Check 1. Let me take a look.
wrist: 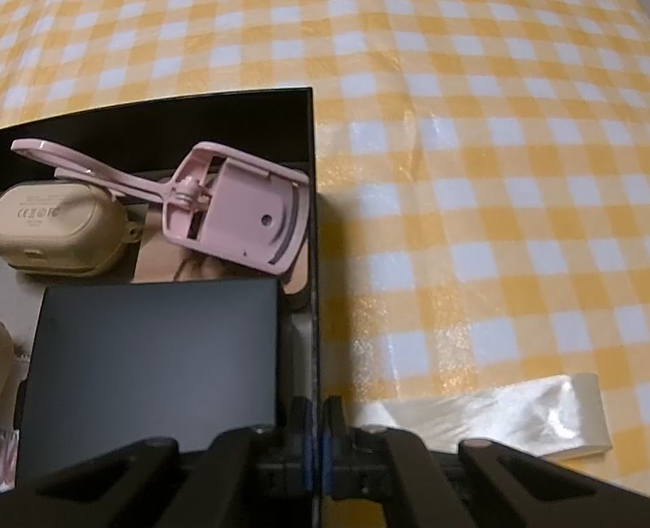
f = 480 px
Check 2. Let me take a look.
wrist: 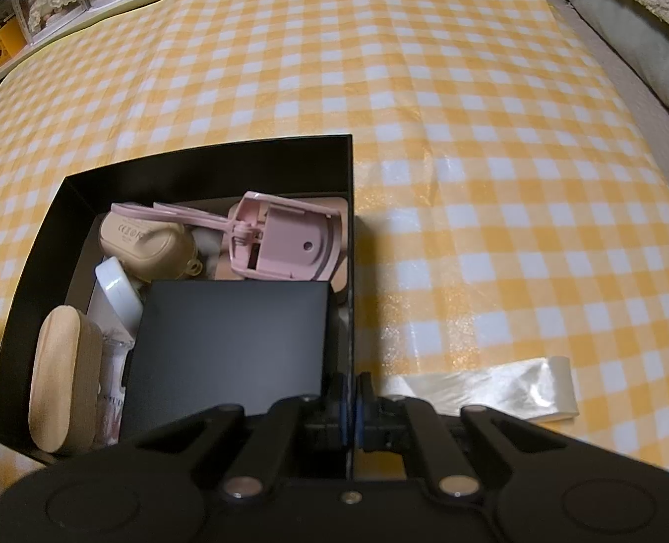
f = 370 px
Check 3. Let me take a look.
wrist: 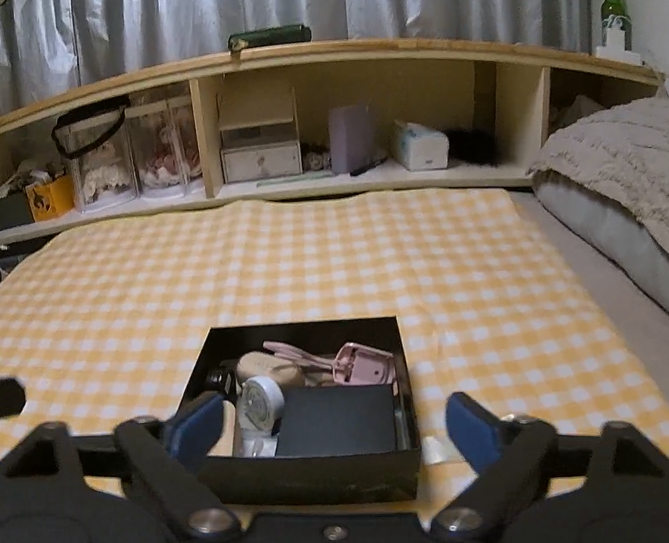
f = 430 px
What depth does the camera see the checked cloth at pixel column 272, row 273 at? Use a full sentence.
The checked cloth at pixel column 272, row 273 has a depth from the camera of 24.5 in.

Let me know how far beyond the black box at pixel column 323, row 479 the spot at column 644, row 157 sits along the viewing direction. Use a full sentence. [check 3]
Relative to the black box at pixel column 323, row 479, the spot at column 644, row 157 is further back by 8.4 in.

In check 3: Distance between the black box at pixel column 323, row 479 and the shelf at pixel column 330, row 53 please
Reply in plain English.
Straight-line distance, the black box at pixel column 323, row 479 to the shelf at pixel column 330, row 53: 26.4 in.

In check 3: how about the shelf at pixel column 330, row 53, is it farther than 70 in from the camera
no

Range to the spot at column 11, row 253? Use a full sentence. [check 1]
The spot at column 11, row 253 is at a depth of 7.7 in.

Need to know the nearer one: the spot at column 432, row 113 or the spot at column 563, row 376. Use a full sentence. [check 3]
Of the two, the spot at column 432, row 113 and the spot at column 563, row 376, the one nearest the camera is the spot at column 563, row 376.

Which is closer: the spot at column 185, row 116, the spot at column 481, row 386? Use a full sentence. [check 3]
Of the spot at column 185, row 116 and the spot at column 481, row 386, the camera is closer to the spot at column 481, row 386.

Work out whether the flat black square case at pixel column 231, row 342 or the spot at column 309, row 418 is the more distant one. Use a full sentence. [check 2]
From the camera's viewpoint, the farther of the flat black square case at pixel column 231, row 342 and the spot at column 309, row 418 is the flat black square case at pixel column 231, row 342.

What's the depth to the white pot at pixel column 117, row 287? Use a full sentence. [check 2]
From the lens, the white pot at pixel column 117, row 287 is about 6.7 in away.

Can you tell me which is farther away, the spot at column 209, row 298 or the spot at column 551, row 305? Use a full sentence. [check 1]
For the spot at column 209, row 298 versus the spot at column 551, row 305, the deeper object is the spot at column 551, row 305.

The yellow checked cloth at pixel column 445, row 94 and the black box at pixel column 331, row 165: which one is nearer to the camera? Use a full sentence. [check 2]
For the yellow checked cloth at pixel column 445, row 94 versus the black box at pixel column 331, row 165, closer to the camera is the black box.

